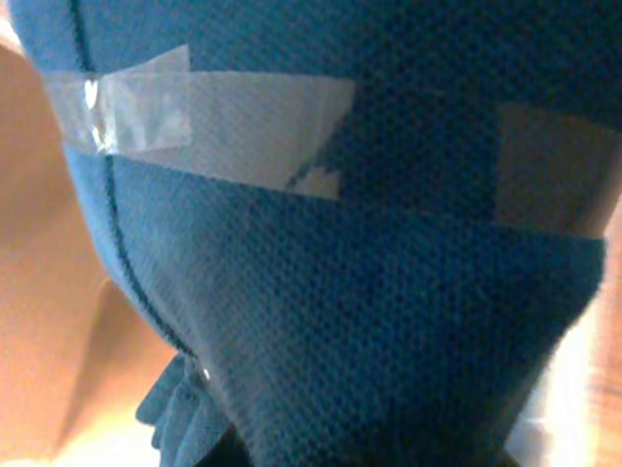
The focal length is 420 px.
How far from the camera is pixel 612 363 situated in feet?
1.095

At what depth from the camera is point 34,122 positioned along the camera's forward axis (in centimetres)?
88.9

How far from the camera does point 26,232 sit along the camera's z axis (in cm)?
89.3

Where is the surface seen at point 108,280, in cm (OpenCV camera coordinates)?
(-47.4, 11.1, 101.3)

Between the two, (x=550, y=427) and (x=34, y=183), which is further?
(x=34, y=183)

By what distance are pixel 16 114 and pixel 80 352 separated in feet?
1.722

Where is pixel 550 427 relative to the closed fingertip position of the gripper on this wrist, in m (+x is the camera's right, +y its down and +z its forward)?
(0.203, 0.134, 0.257)

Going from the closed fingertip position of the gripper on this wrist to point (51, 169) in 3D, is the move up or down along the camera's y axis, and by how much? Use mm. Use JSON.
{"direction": "up", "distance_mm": 171}

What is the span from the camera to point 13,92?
2.825 ft

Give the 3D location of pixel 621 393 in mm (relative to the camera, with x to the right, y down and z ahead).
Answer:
(253, 130, 325)

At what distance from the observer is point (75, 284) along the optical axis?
967 mm

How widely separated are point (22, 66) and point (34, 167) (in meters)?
0.201

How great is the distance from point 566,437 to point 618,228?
186 mm

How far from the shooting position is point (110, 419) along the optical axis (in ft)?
2.744

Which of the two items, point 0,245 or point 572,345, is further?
point 0,245

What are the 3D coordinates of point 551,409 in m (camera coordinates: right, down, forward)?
(0.211, 0.154, 0.354)

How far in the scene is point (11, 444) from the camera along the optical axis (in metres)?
0.896

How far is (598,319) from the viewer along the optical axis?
1.143 feet

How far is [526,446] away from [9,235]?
0.964 metres

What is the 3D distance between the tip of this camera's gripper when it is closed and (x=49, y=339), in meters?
1.035

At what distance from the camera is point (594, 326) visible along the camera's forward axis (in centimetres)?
34.9

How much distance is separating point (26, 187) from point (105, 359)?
39.2 centimetres

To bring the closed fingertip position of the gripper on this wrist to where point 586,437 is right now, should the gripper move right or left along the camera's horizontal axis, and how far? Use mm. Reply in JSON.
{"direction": "right", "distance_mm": 223}

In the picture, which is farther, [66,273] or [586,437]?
[66,273]

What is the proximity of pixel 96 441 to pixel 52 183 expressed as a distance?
537 millimetres
